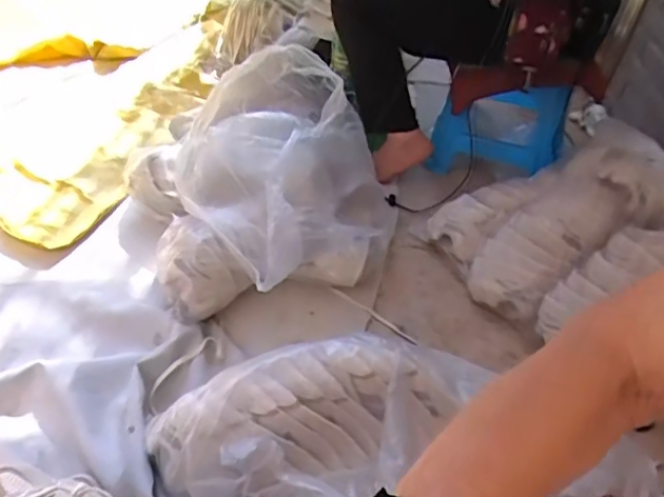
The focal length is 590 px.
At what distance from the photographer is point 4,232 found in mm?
1118

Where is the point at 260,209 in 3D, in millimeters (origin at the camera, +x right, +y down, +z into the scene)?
(-124, -69, 1023)

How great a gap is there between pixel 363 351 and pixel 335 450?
0.130 m

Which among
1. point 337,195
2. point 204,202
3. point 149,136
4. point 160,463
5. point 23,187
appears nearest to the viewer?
point 160,463

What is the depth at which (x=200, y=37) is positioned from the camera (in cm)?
209.8

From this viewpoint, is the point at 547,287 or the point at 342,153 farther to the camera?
the point at 342,153

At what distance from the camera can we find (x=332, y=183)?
1.098 meters

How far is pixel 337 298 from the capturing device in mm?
1085

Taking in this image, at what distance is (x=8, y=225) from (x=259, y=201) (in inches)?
20.16

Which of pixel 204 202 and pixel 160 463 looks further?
pixel 204 202

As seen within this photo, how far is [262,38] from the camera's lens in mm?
1705

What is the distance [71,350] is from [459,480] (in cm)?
81.9

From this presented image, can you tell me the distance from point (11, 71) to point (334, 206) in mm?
1268

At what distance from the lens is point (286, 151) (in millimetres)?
1024

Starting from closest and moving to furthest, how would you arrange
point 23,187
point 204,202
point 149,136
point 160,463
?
point 160,463
point 204,202
point 23,187
point 149,136

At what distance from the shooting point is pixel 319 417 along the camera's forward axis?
0.724 metres

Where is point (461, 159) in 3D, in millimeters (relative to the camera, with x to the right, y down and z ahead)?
(316, -218, 1435)

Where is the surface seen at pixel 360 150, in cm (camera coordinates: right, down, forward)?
(6.1, -20.6, 122.5)

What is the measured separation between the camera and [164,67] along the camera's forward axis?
1952mm

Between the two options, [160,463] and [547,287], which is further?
[547,287]

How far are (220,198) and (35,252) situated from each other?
38.5 cm

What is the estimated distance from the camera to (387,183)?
1.427 metres

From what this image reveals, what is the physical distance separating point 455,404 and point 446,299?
354mm
